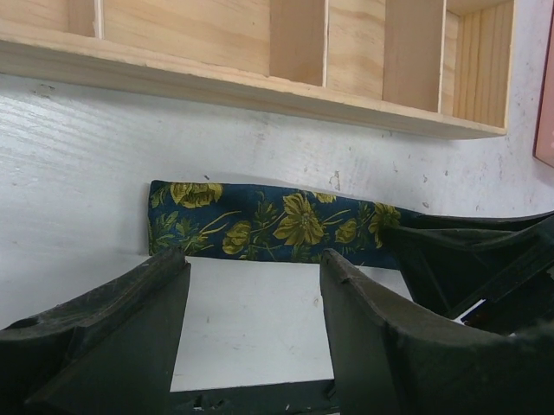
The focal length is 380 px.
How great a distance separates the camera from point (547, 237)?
0.18 metres

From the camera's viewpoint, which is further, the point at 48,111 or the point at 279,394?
the point at 279,394

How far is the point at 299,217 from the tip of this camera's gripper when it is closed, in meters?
0.09

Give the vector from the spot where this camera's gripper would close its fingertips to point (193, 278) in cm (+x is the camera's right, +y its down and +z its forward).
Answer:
(-3.7, 2.1, 6.0)

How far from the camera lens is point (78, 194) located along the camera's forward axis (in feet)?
0.56

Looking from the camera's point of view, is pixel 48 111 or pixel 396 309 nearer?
pixel 396 309

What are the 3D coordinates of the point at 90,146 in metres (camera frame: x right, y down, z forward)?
(-0.087, -0.028, 0.171)

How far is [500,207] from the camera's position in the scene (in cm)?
44.8

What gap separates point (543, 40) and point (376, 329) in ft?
1.89

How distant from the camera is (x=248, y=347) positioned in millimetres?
236

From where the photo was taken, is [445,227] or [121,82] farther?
[445,227]

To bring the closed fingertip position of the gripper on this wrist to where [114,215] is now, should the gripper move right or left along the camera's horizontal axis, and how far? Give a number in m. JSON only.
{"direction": "left", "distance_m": 0.069}

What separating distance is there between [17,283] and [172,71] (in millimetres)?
113

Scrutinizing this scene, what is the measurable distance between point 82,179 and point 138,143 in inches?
1.25

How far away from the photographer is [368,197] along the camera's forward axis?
297 millimetres

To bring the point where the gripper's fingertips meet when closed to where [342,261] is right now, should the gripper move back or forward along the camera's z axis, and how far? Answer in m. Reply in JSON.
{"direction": "back", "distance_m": 0.024}

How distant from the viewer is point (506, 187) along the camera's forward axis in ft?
1.49

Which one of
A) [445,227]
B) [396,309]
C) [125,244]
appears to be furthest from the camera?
[445,227]

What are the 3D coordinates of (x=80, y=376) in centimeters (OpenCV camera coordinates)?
(-3.4, 3.0, 6.3)

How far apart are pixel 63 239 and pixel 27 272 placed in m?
0.02

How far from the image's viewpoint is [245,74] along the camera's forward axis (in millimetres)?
162

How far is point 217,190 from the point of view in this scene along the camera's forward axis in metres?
0.20

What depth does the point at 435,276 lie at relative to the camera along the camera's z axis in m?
0.25

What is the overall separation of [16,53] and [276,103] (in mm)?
120

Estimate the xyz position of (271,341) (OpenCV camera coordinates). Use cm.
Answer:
(-0.4, 9.0, 24.8)

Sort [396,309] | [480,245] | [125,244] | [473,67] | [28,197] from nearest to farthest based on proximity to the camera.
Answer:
[396,309] < [28,197] < [125,244] < [480,245] < [473,67]

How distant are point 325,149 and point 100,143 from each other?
0.15m
